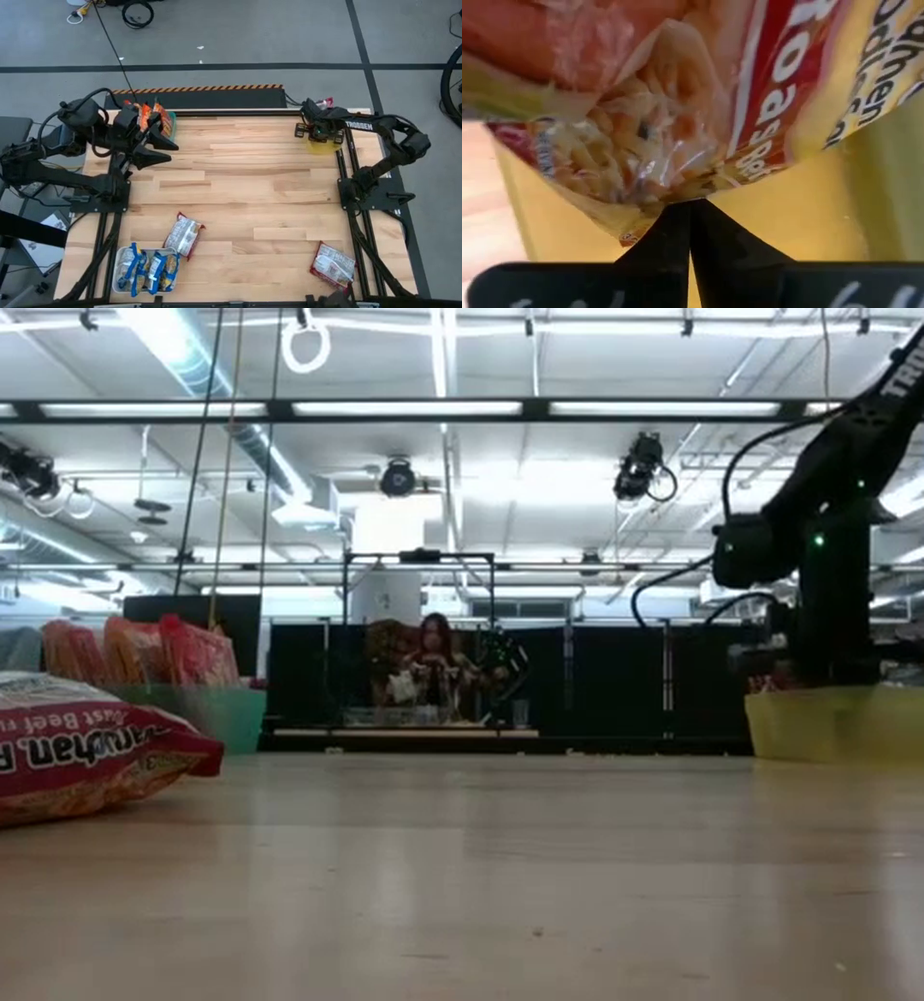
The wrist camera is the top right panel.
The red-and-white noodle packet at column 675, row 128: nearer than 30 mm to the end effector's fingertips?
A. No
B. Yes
A
